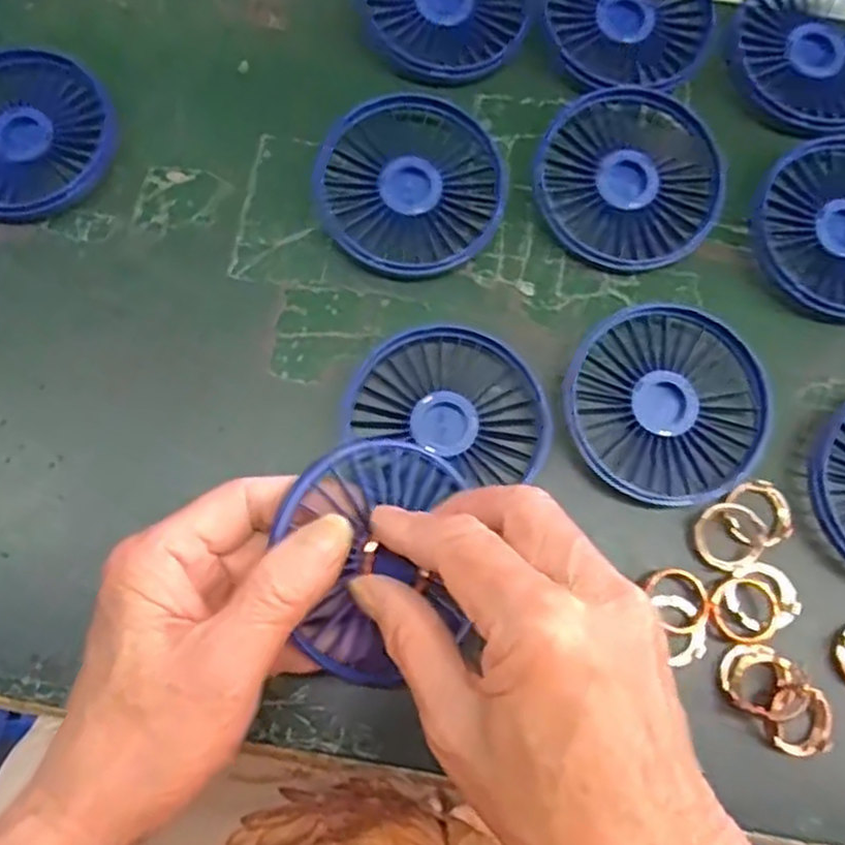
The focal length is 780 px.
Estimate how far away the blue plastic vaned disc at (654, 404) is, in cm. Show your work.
Opposite edges: (562, 404), (771, 404)
Actual span ≈ 9.2 cm
Span in the image = 771 - 562 = 209 px
Depth = focal length · actual span / span in the image = 780 · 9.2 / 209 = 34.3 cm
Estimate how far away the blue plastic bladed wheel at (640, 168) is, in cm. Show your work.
Opposite edges: (533, 179), (725, 179)
Actual span ≈ 9.1 cm
Span in the image = 725 - 533 = 192 px
Depth = focal length · actual span / span in the image = 780 · 9.1 / 192 = 37.0 cm
